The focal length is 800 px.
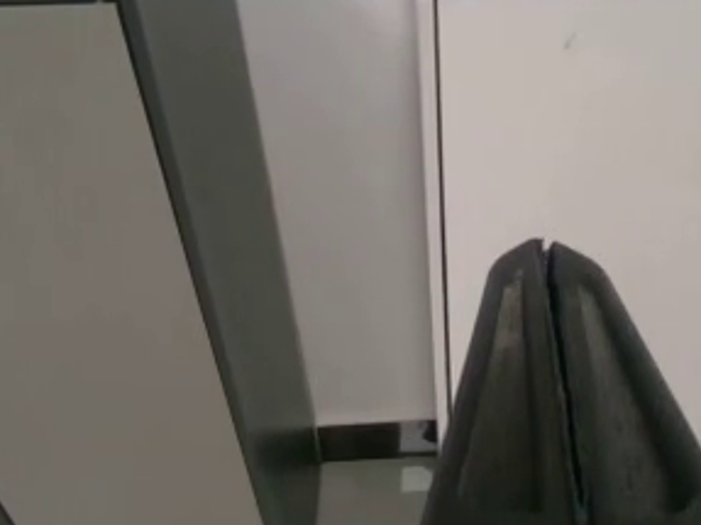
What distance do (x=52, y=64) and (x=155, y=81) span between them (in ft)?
0.204

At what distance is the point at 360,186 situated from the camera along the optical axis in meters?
0.920

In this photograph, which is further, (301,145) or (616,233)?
(301,145)

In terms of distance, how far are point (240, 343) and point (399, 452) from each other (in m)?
0.506

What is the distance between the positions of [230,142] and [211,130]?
0.212 feet

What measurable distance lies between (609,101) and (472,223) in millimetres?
136

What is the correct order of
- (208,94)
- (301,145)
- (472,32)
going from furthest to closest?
1. (301,145)
2. (208,94)
3. (472,32)

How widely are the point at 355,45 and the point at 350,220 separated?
211mm

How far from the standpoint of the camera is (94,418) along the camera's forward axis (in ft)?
2.463

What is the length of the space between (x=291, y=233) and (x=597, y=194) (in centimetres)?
45.3

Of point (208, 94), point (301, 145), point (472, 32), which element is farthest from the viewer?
point (301, 145)

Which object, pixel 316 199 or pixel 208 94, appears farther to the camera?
pixel 316 199

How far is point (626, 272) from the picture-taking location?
62.5 centimetres

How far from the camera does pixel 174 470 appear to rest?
2.603 feet

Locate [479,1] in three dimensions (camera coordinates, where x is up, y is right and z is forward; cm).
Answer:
(16.7, 8.4, 51.3)

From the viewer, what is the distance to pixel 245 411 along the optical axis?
75.5cm

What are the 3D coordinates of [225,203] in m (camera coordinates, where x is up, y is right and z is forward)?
(0.050, -0.104, 0.721)

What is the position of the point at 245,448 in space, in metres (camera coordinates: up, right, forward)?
(-0.177, -0.097, 0.775)

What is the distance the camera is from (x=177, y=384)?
28.43 inches

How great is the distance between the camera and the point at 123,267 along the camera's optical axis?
0.650 m

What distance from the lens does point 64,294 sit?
667 millimetres

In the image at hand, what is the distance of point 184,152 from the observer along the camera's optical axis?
0.608 m

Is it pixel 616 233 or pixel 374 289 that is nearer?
pixel 616 233
